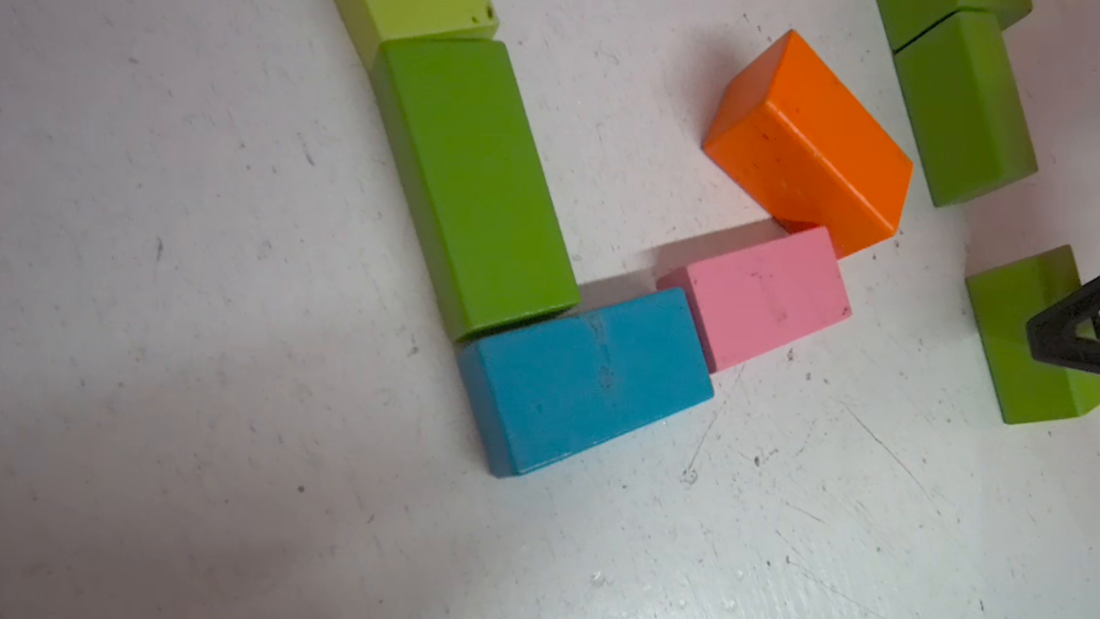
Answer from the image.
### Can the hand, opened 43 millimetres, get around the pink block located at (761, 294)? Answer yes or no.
yes

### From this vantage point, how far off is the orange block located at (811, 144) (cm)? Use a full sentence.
The camera is separated from the orange block located at (811, 144) by 18.4 centimetres.

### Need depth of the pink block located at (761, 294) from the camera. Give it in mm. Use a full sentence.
The pink block located at (761, 294) is at a depth of 184 millimetres.

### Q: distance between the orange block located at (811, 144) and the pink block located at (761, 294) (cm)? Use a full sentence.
The distance separating the orange block located at (811, 144) and the pink block located at (761, 294) is roughly 4.2 centimetres.

